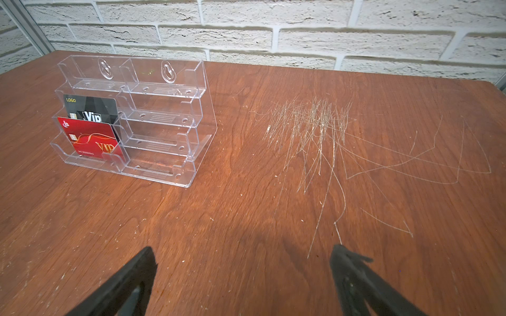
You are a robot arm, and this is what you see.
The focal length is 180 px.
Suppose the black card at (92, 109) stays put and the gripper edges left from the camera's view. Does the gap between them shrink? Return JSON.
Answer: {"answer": "yes"}
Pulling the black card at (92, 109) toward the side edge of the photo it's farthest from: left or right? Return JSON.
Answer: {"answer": "right"}
